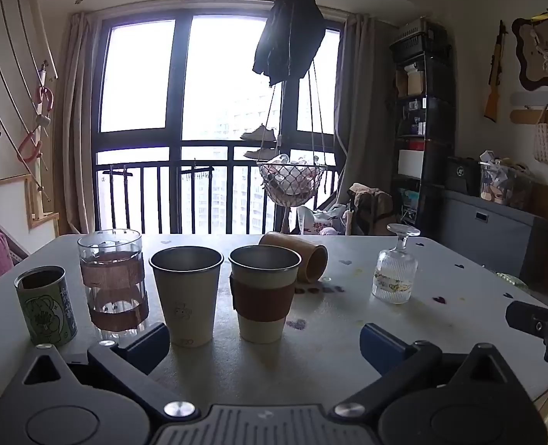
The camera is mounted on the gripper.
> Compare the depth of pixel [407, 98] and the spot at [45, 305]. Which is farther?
Probably pixel [407, 98].
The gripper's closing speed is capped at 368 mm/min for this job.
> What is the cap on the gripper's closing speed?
The gripper's closing speed is capped at 368 mm/min.
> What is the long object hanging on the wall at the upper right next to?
A dark-framed wall plaque
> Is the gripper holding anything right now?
No, nothing
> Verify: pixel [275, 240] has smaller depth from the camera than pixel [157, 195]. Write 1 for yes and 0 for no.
1
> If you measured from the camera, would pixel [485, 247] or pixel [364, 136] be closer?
Pixel [485, 247], I think.
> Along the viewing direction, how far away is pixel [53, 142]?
Around 159 cm.
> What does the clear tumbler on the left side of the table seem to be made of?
Clear glass or plastic
